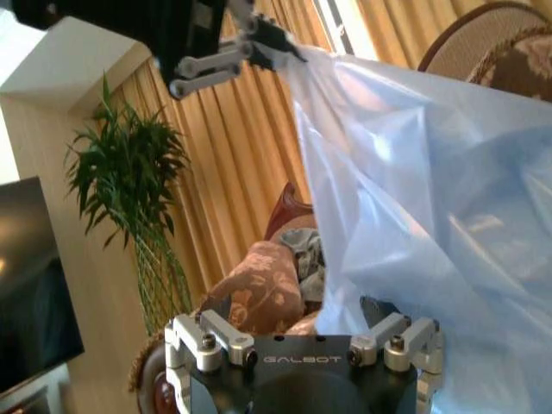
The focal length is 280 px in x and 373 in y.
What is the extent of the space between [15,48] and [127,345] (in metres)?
1.808

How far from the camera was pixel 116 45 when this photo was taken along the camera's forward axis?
229.6 cm

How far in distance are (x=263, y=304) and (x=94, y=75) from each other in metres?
2.401

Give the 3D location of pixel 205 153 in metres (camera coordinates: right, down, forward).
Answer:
(-0.654, -0.387, 2.487)

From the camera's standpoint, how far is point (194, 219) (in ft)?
8.325

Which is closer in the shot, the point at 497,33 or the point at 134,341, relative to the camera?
the point at 497,33

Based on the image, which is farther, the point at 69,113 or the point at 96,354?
the point at 69,113

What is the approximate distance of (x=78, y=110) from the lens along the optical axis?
2505mm

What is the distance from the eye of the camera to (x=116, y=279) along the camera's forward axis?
7.763 ft

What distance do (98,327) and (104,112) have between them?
125.0 centimetres

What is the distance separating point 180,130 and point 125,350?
4.868 ft

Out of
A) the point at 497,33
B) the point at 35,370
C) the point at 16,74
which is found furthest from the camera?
the point at 16,74

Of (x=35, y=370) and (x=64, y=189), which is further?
(x=64, y=189)

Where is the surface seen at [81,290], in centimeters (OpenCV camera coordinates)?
(-150.7, 44.6, 211.2)

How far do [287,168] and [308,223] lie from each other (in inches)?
31.31

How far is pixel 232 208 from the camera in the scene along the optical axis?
96.86 inches

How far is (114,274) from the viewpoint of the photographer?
236.3 centimetres

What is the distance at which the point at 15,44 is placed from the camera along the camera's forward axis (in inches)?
74.95

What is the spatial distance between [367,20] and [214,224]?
1.750 m

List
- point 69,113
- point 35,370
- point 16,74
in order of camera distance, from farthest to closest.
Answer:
point 69,113 → point 16,74 → point 35,370

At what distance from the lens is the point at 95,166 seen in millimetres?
1772

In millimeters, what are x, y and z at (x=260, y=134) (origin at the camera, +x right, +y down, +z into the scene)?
(-161, -487, 2338)

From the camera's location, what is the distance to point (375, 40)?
2069 millimetres
